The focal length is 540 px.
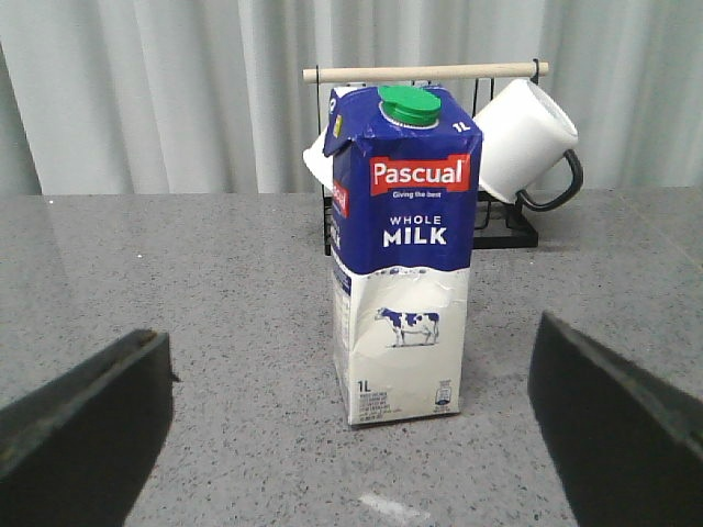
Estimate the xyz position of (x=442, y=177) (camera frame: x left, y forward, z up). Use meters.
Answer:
(-0.047, 0.281, 0.032)

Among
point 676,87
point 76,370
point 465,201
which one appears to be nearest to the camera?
point 76,370

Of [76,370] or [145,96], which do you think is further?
[145,96]

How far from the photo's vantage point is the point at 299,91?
0.682 metres

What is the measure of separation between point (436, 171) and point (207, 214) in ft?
1.430

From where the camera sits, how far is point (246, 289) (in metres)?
0.501

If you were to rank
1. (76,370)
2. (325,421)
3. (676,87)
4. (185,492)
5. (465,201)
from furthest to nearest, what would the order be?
1. (676,87)
2. (325,421)
3. (185,492)
4. (465,201)
5. (76,370)

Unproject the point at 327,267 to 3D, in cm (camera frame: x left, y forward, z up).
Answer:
(2.4, 53.6, -2.8)

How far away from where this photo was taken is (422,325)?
1.034 ft

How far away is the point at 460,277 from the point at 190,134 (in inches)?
19.34

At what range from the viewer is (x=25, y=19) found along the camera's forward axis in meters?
0.623

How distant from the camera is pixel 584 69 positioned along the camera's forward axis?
26.45 inches

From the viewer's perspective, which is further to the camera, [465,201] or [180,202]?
[180,202]

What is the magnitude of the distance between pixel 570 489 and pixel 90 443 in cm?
7.3

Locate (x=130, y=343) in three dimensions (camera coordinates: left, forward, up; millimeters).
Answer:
(36, 89, -17)

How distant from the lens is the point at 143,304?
48.2cm

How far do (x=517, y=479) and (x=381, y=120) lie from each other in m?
0.217

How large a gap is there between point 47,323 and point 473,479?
364 mm

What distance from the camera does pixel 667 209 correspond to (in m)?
0.645

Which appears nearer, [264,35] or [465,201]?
[465,201]

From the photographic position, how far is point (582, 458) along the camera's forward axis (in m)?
0.084

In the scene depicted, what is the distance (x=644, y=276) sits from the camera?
50.9 cm

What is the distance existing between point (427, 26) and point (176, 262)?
15.58 inches
